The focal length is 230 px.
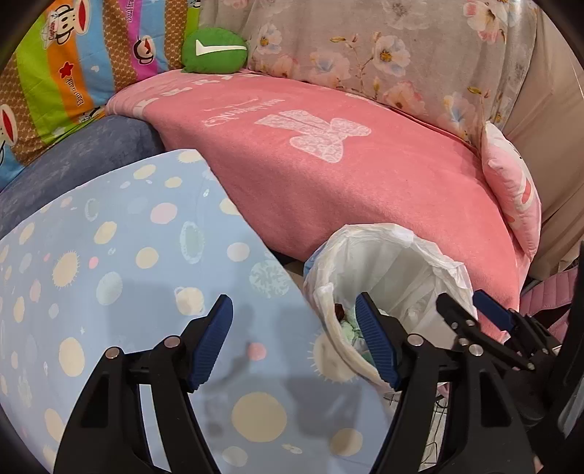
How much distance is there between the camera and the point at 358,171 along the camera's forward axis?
37.8cm

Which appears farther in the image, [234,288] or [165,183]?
[165,183]

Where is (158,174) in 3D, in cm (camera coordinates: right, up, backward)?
(-25.6, 11.8, -36.1)

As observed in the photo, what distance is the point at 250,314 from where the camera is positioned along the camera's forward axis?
9.03 inches

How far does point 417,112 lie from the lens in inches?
27.89

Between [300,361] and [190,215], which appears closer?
[300,361]

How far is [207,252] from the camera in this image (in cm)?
27.1

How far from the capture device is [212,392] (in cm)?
16.7

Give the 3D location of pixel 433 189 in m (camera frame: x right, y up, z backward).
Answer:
(0.292, 0.097, -0.393)

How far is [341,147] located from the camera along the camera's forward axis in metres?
0.43

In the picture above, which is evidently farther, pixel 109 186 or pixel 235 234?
pixel 109 186

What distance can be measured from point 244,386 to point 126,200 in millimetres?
342

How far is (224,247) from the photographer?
281 millimetres

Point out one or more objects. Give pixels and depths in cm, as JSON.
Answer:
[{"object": "bin", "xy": [419, 255], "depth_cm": 31.8}, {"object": "blue spotted table", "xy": [110, 255], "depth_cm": 23.5}]

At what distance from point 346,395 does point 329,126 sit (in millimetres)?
531

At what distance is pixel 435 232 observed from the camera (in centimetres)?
31.5

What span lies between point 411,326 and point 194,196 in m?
0.45

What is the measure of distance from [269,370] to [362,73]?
100.8 centimetres
